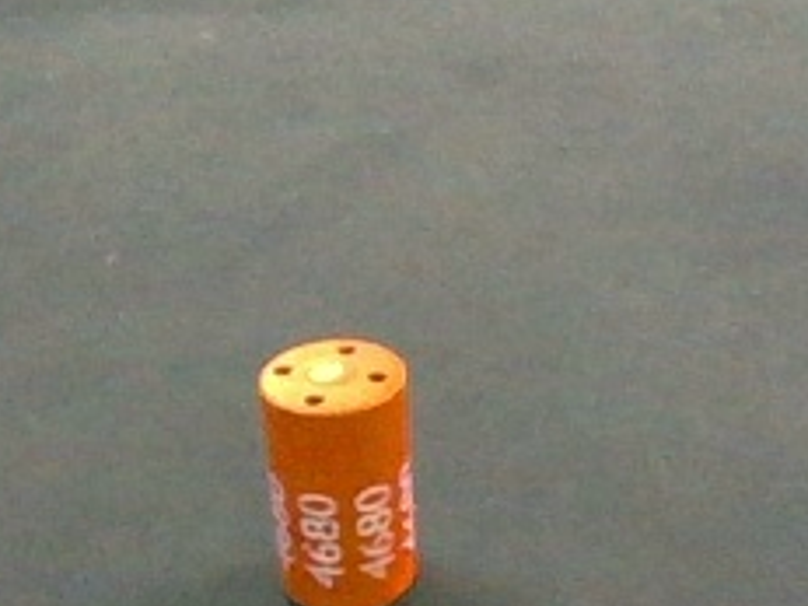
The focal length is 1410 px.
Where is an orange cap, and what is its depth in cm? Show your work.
Position in the image: (334, 397)
Edge pixels: (272, 487), (411, 473)
Span in the image = sqrt((411 - 272)^2 + (487 - 473)^2) = 140 px
Actual span: about 4.2 cm
Distance from the camera = focal length * actual span / span in the image = 1410 * 4.2 / 140 = 42.3 cm
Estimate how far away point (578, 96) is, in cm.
91.5
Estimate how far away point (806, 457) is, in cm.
52.5
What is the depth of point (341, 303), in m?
0.65
